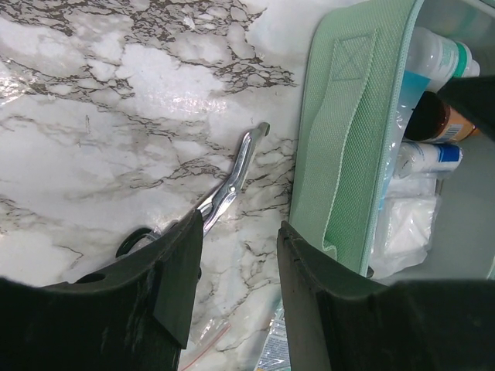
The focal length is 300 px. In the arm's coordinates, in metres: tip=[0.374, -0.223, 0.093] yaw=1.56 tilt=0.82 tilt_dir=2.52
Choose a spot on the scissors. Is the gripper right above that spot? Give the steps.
Scissors: pixel (213, 206)
Where the gripper would land: (183, 195)
Gap right in the image: about 0.021 m
Gap up in the image: about -0.012 m
Image right, in the arm's axes = (cos(yaw), sin(yaw)) = (cos(1.56), sin(1.56)) = (0.011, 1.000)
Image up, in the arm's axes = (-sin(yaw), cos(yaw)) = (-1.000, 0.011)
Move = gap right * image right + gap up * image up = 0.021 * (0.011, 1.000) + (-0.012) * (-1.000, 0.011) = (0.012, 0.021) m
New position = tip + move = (0.374, -0.223) + (0.012, 0.021) = (0.386, -0.202) m
Length of the move = sqrt(0.012^2 + 0.021^2) = 0.024 m
Lined up (within 0.02 m)? 0.024 >= 0.02, so no
